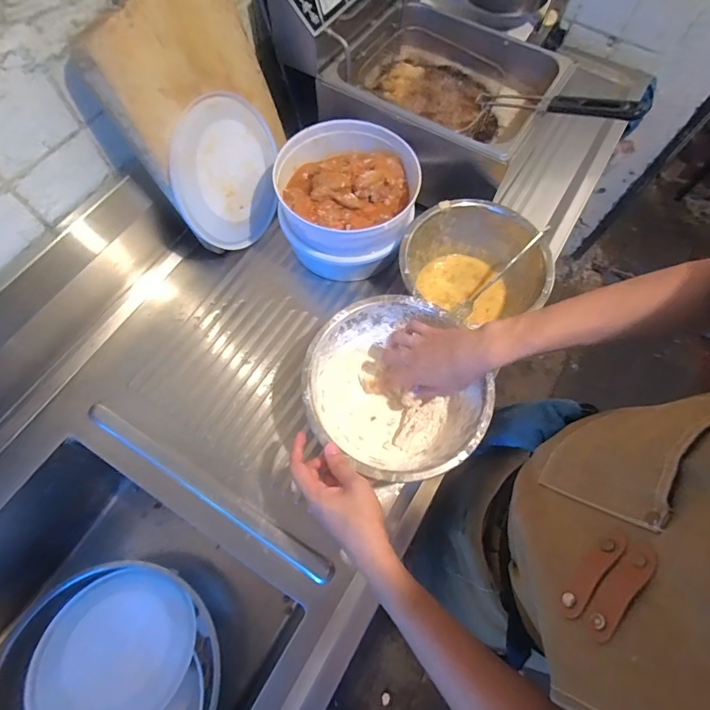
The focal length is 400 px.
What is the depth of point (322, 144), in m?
0.57
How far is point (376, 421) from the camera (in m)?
0.48
